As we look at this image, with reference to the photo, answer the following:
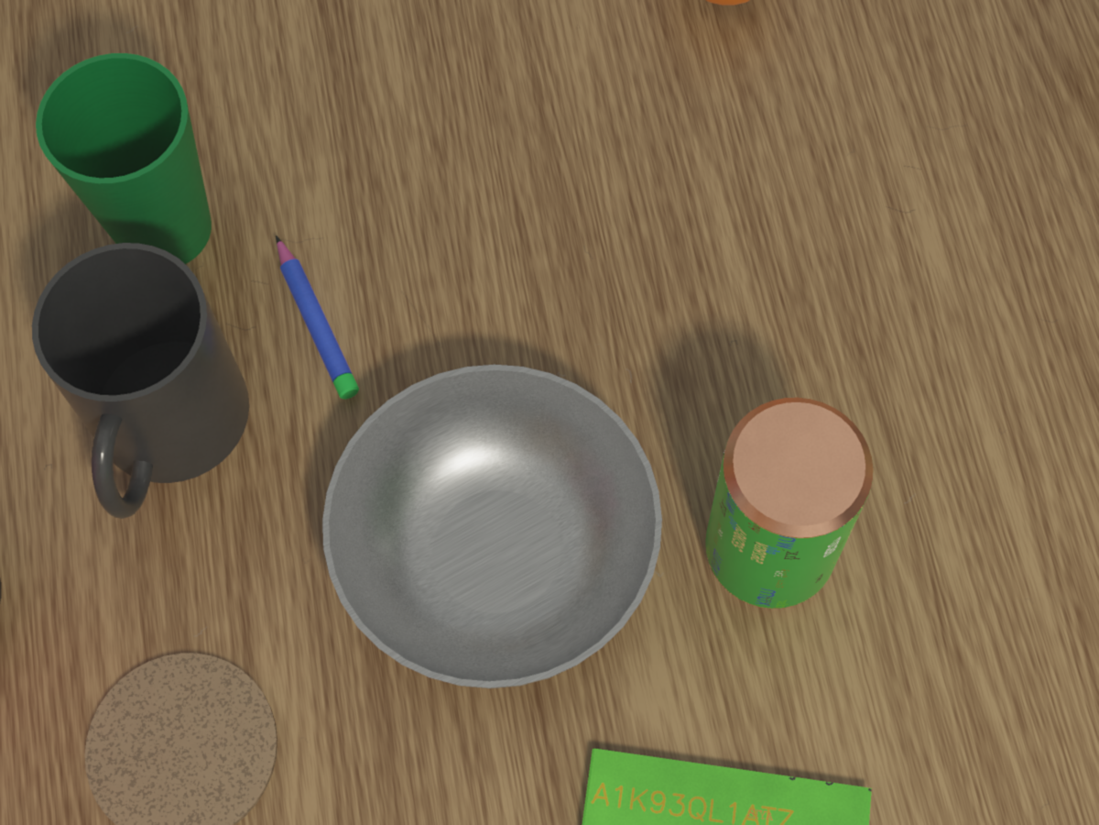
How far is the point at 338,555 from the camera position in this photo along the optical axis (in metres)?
0.814

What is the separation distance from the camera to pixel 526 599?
0.843 meters

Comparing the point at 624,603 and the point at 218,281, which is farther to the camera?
the point at 218,281

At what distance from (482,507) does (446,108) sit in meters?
0.241

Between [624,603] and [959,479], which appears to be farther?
[959,479]

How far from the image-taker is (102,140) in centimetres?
88.3

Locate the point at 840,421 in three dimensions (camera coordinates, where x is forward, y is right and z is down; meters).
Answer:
(0.750, 0.129, 0.004)

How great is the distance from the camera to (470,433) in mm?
863

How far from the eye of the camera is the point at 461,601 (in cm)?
84.3

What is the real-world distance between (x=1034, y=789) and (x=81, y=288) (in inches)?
20.37

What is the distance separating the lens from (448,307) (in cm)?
91.0

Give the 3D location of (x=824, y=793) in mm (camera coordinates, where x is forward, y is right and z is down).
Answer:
(799, 130, 180)

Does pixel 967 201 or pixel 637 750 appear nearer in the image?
pixel 637 750

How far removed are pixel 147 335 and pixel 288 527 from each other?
0.128 meters

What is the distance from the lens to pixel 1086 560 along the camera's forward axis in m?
0.850

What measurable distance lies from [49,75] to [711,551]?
0.471 m

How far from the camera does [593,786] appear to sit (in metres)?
0.802
